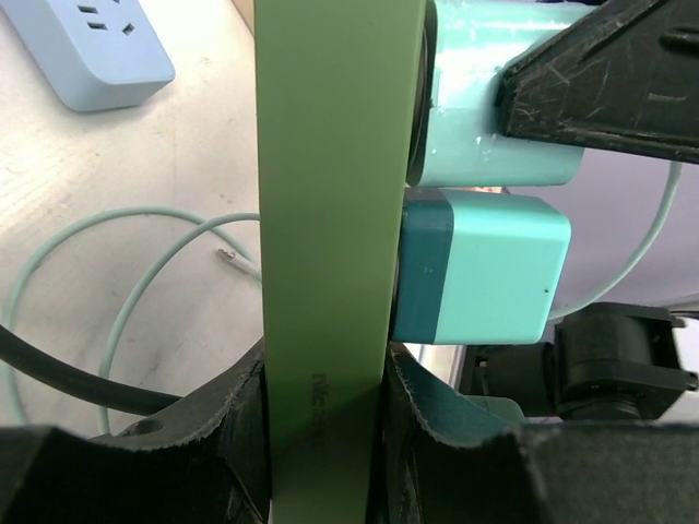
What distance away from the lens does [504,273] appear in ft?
0.352

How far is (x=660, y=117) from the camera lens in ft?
0.305

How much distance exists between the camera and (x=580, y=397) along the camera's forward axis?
30.7cm

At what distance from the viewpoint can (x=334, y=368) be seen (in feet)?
0.324

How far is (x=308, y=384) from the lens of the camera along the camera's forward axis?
0.100 metres

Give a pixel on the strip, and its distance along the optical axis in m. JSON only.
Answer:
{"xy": [329, 218], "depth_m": 0.084}

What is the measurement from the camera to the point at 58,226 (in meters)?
0.164

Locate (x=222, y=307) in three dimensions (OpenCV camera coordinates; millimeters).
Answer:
(-67, 21, 212)

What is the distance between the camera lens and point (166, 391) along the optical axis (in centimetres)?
18.1

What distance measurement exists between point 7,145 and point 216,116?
0.103 metres

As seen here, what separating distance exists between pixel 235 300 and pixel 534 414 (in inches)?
10.47

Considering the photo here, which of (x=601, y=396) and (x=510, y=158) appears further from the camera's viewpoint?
(x=601, y=396)

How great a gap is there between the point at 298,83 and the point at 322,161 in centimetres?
1.4

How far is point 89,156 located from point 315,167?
0.485ft

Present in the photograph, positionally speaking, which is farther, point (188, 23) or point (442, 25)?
point (188, 23)

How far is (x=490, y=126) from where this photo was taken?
0.096m

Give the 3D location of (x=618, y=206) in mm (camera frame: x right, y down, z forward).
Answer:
(340, -76, 548)

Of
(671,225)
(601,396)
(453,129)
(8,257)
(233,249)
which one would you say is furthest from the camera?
(671,225)
